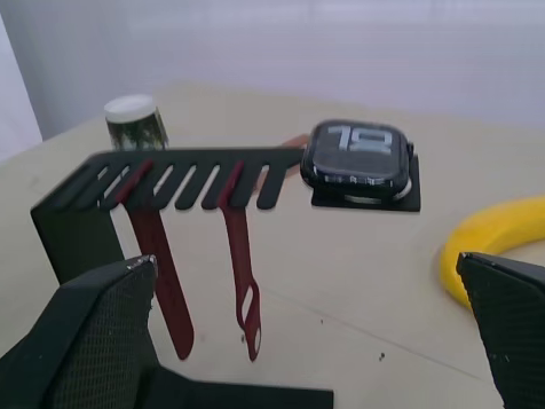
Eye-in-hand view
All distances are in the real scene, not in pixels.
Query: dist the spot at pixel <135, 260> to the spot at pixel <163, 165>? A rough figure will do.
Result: About 10 centimeters
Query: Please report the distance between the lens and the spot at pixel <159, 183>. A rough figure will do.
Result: About 18 centimeters
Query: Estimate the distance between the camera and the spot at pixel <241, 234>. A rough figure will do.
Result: About 16 centimeters
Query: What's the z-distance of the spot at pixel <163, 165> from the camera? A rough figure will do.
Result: About 19 centimeters
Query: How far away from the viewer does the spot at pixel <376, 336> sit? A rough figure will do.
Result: About 32 centimeters
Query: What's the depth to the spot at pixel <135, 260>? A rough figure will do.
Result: About 10 centimeters
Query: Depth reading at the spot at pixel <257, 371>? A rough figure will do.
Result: About 30 centimeters
